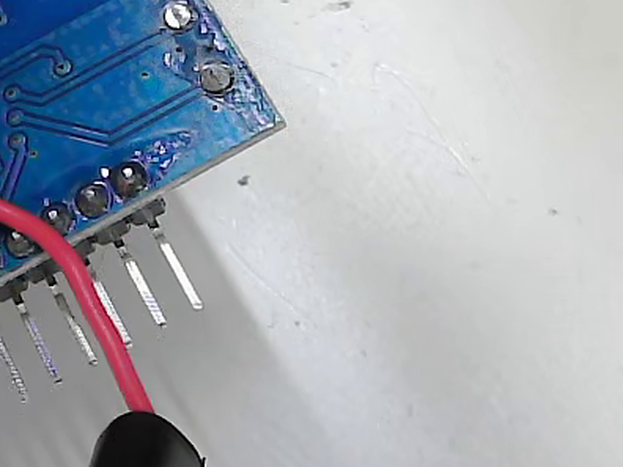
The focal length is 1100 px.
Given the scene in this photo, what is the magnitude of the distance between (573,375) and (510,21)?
0.242ft

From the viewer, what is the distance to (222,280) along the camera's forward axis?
20.4 cm

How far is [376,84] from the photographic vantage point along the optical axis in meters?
0.215

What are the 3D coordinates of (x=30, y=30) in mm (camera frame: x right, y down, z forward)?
(-36, -26, 135)

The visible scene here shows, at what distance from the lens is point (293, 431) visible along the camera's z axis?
0.197m

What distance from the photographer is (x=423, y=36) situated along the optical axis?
0.217 m

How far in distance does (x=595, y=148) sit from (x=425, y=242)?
4.0 cm

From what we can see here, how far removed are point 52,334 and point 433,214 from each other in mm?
76

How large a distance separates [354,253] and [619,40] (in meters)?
0.073

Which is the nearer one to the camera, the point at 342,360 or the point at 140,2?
the point at 140,2

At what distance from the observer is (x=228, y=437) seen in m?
0.196

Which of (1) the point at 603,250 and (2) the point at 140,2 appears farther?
(1) the point at 603,250

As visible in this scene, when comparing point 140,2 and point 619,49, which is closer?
point 140,2

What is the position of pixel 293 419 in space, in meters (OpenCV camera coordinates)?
(-0.003, 0.034, 0.197)

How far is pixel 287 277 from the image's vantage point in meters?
0.204

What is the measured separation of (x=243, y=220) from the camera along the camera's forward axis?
0.207m

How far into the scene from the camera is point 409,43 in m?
0.217

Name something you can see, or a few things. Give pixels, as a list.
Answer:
- header pins (40, 341)
